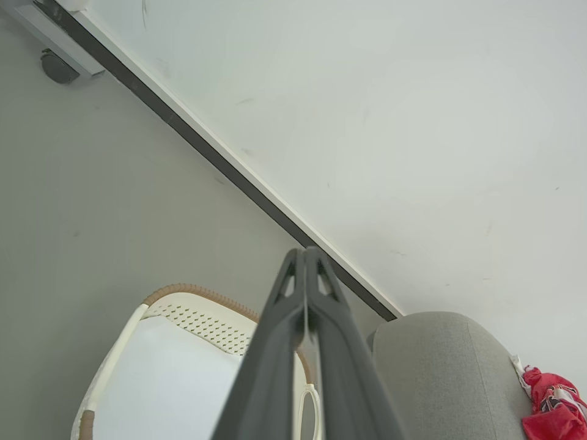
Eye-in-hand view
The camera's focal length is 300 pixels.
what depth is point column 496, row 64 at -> Roughly 0.550 m
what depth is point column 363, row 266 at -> Roughly 0.903 m
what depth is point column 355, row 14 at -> Roughly 0.553 m
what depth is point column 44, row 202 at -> Roughly 0.468 m
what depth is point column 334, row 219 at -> Roughly 0.823 m
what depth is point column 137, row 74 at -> Roughly 0.681 m
